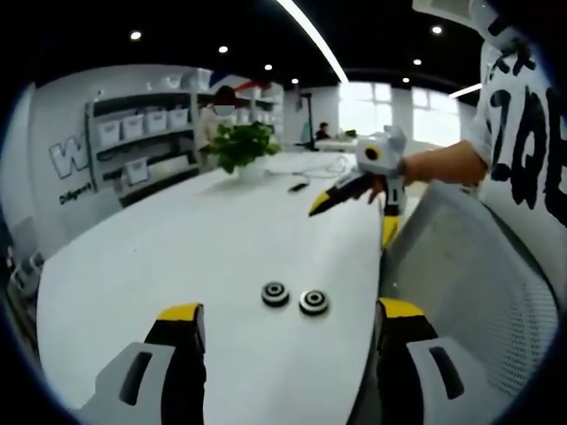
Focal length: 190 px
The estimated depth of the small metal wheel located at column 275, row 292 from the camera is 27 centimetres.
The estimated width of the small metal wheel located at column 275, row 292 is 4 centimetres.
